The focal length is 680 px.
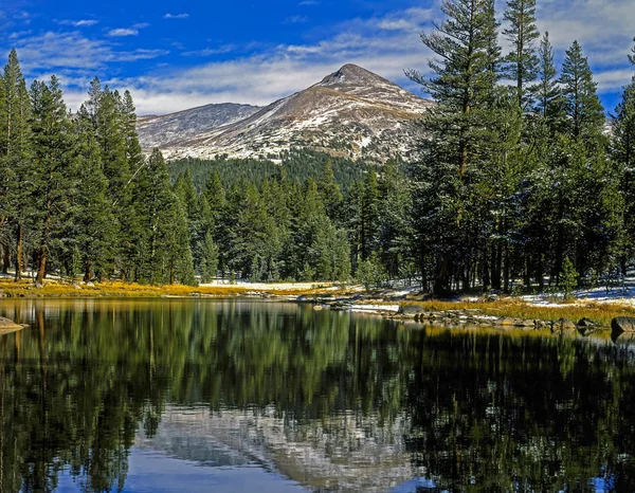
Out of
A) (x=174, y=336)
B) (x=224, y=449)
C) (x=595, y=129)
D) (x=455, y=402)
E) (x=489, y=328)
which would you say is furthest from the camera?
(x=595, y=129)

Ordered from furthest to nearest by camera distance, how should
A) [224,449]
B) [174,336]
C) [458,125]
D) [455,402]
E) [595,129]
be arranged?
[595,129] → [458,125] → [174,336] → [455,402] → [224,449]

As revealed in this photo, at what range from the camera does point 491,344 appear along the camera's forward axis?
2973 cm

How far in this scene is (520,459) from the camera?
11820 mm

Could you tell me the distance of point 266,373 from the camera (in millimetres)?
20938

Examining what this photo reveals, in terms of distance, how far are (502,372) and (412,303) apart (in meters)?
29.6

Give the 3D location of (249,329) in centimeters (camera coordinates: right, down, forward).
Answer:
(-365, 445, 3631)

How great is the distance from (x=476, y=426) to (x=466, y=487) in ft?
13.4

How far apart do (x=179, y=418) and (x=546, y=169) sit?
40.9 meters

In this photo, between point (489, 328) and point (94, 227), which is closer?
point (489, 328)

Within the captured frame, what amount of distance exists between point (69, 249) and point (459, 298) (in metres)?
42.7

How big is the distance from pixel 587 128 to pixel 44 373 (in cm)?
6387

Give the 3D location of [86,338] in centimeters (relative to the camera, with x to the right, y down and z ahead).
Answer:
(-1009, 399, 2959)

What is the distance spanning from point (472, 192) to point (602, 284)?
1162 cm

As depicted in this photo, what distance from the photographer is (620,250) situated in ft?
155

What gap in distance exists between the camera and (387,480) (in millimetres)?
10664

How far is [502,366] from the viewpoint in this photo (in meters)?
23.0

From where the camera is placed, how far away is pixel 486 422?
14648 millimetres

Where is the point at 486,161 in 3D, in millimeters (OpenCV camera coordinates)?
(13049, -6586, 52438)

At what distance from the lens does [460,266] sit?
56.9 m

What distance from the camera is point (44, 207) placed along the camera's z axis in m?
70.0

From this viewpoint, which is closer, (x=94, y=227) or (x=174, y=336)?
(x=174, y=336)

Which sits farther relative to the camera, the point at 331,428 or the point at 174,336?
the point at 174,336
